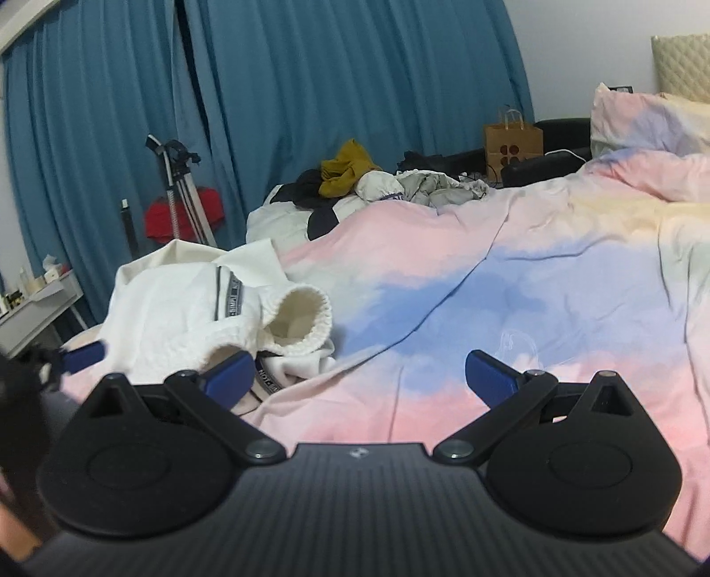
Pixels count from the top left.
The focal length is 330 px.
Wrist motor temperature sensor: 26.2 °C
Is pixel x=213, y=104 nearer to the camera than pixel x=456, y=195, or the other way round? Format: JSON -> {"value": "pixel x=456, y=195"}
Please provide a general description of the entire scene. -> The photo shows an indoor room in which a large bed is spread with a tie-dye style cover in pink, blue and yellow. A bunched white garment lies on the near left part of the bed, and further clothing is heaped towards the back in front of long blue curtains. A black gripper with two blue-tipped fingers occupies the foreground.
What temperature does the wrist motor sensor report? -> The wrist motor sensor reports a temperature of 26.2 °C.
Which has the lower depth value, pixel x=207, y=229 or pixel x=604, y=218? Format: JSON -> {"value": "pixel x=604, y=218"}
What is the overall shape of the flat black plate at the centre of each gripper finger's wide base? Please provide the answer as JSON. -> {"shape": "round"}
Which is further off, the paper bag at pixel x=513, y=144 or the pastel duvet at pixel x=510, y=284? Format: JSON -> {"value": "paper bag"}
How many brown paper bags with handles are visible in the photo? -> There is one brown paper bag with handles.
